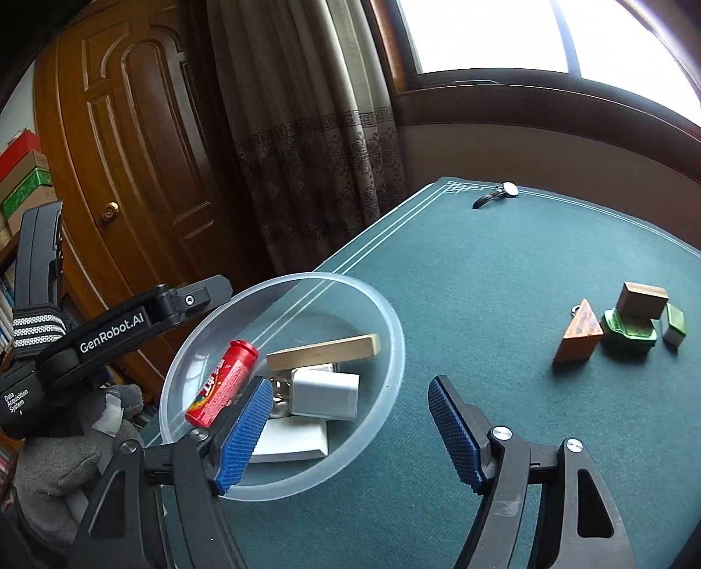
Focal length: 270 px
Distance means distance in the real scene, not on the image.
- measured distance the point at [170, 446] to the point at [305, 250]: 1009 mm
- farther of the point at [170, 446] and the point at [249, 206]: the point at [249, 206]
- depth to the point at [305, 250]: 1030 mm
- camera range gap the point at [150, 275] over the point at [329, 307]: 554 mm
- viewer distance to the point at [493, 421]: 152 mm
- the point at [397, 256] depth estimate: 332 mm
